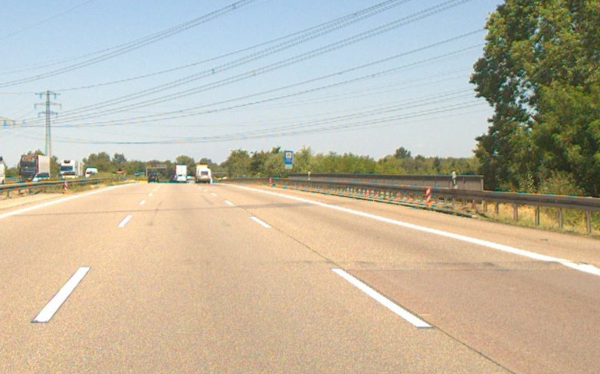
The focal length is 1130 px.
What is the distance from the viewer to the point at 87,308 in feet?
39.8

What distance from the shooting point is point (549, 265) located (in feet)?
59.0

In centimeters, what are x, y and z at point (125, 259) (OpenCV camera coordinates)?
(-291, 115, 1875)

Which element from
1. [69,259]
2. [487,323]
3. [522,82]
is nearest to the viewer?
[487,323]

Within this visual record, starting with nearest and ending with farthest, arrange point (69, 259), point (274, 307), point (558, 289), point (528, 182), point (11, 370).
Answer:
1. point (11, 370)
2. point (274, 307)
3. point (558, 289)
4. point (69, 259)
5. point (528, 182)

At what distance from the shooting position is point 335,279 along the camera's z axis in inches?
623

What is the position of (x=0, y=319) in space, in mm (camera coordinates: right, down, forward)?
(-3001, 1266, 11156)

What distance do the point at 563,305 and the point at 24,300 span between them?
19.9 feet

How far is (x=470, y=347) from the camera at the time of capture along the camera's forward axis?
1003cm

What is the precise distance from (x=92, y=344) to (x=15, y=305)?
295 cm

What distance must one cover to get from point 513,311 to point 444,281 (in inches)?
122

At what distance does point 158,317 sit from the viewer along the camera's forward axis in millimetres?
11683

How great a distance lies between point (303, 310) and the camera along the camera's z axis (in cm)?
1236

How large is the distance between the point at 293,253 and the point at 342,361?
1119cm

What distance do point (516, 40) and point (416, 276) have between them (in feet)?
144

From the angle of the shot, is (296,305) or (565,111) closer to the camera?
(296,305)

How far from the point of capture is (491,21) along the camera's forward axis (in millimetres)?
59207

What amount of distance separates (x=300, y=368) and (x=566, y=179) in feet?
107

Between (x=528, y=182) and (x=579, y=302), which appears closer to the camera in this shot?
(x=579, y=302)

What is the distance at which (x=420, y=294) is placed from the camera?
1407cm

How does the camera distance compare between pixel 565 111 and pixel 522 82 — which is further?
pixel 522 82

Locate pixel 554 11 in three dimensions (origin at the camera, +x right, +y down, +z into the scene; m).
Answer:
(12.02, -7.96, 54.71)

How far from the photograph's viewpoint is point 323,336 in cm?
1050
